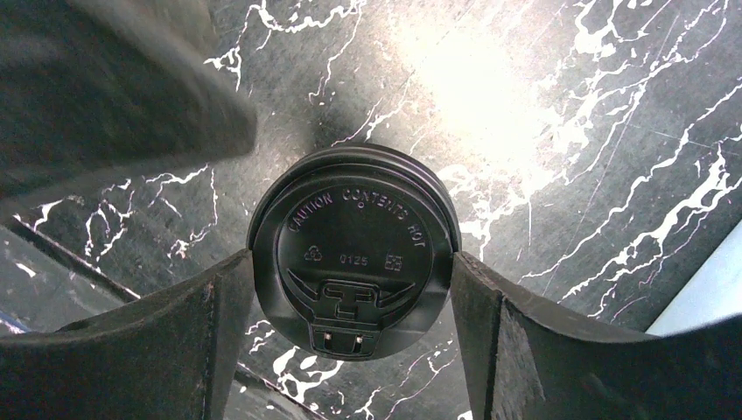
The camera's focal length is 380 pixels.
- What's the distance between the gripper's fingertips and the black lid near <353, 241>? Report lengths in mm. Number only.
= 11
